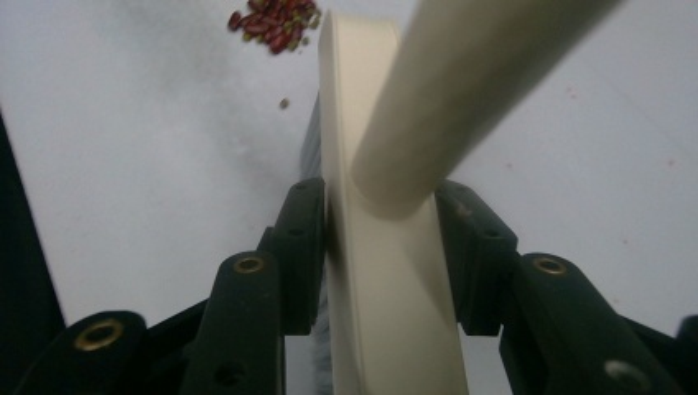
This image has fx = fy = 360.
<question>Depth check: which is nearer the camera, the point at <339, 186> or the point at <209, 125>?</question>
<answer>the point at <339, 186></answer>
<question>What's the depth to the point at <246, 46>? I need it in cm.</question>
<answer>23.0 cm</answer>
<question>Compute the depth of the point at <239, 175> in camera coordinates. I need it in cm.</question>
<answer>19.3 cm</answer>
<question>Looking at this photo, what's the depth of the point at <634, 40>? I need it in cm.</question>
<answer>27.1 cm</answer>
